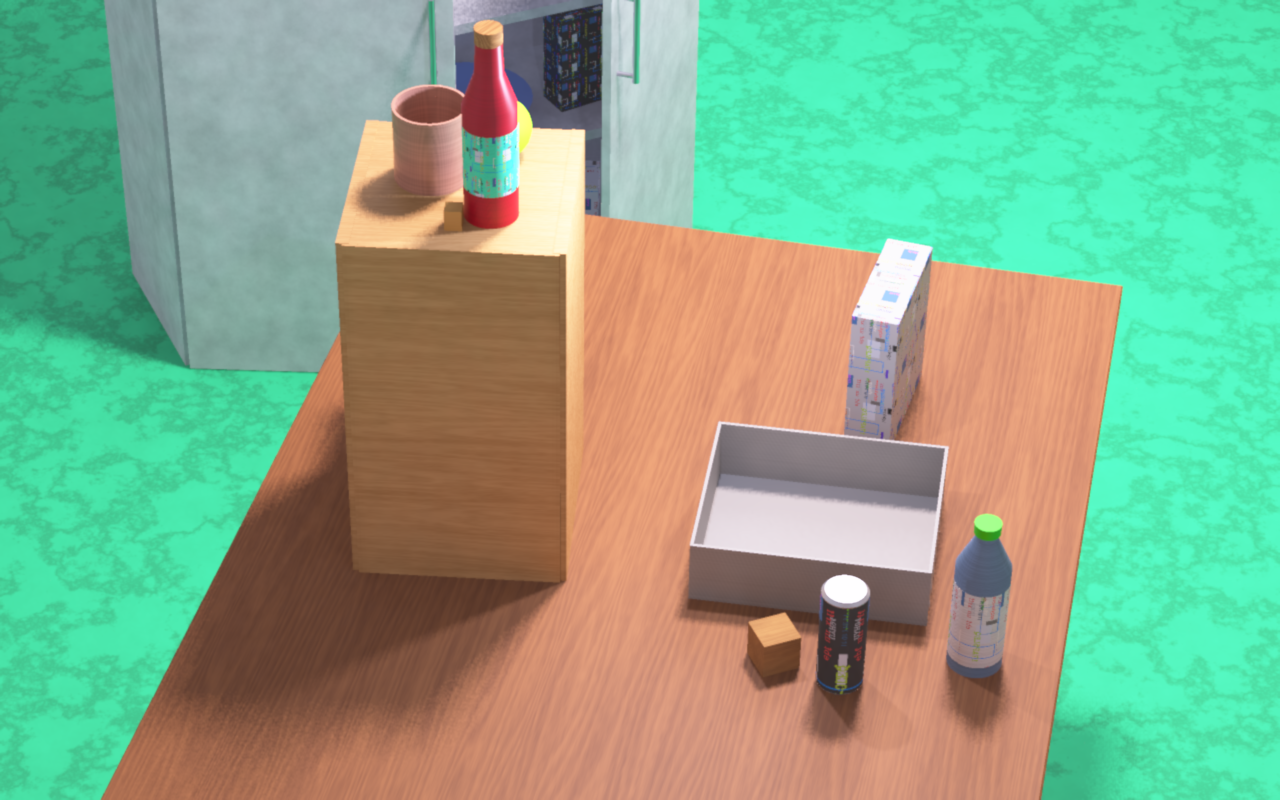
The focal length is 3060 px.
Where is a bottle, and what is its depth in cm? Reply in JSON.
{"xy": [490, 136], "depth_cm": 321.0}
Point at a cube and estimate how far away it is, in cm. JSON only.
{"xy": [774, 644], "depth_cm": 336.7}
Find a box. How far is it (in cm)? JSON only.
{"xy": [888, 341], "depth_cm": 361.6}
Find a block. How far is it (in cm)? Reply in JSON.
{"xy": [453, 216], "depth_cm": 326.5}
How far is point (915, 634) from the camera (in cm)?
345.1
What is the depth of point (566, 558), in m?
3.497
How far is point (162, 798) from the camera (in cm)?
322.6
